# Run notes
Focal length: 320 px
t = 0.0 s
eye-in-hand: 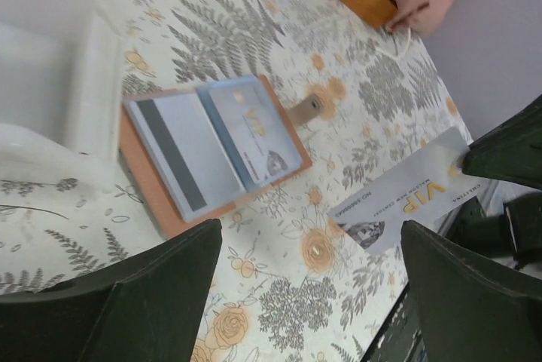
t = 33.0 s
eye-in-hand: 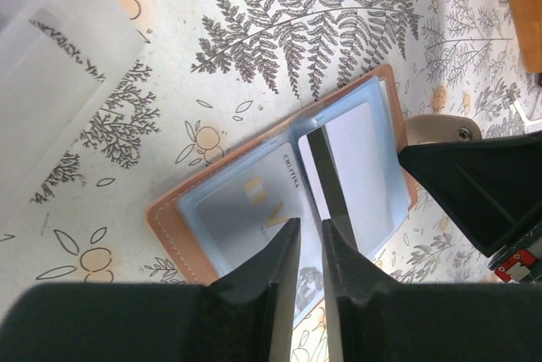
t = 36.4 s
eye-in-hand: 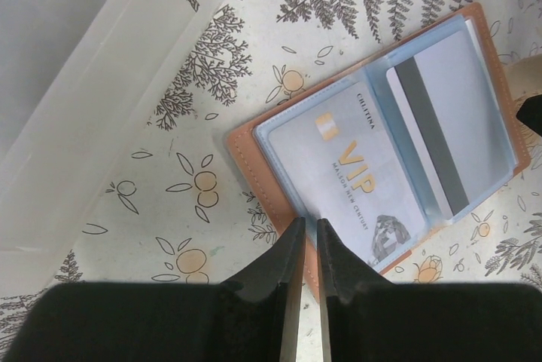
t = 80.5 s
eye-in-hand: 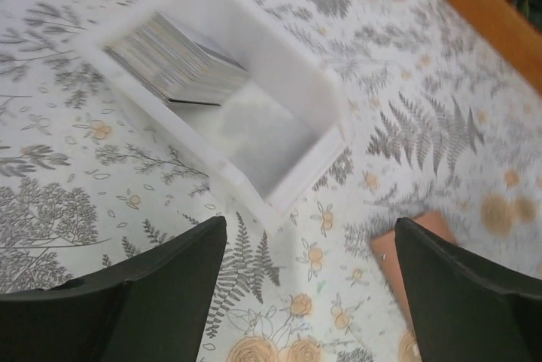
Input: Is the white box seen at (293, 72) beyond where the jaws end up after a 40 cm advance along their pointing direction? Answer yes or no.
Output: No
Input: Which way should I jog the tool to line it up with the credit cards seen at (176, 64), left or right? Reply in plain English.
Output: In the photo, the credit cards seen at (176, 64) are found to the left of the gripper.
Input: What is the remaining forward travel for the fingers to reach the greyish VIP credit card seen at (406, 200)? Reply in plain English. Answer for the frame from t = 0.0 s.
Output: The forward distance from the fingertips along the gripper's pointing direction to the greyish VIP credit card seen at (406, 200) is 3.3 cm.
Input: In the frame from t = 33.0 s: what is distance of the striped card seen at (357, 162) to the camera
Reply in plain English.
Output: The striped card seen at (357, 162) lies at roughly 17.7 cm from the camera.
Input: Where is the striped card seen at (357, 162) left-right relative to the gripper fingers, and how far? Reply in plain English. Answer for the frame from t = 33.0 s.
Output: The left-right offset of the striped card seen at (357, 162) with respect to the end effector is 2.4 cm to the right.
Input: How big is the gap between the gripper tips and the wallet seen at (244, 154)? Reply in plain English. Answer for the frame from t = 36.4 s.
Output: The wallet seen at (244, 154) is located 4.4 cm from the end effector's fingertips.
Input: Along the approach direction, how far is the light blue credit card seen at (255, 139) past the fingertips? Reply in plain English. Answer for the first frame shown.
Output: The forward offset of the light blue credit card seen at (255, 139) from the gripper's fingertips along the gripper's axis is 12.8 cm.
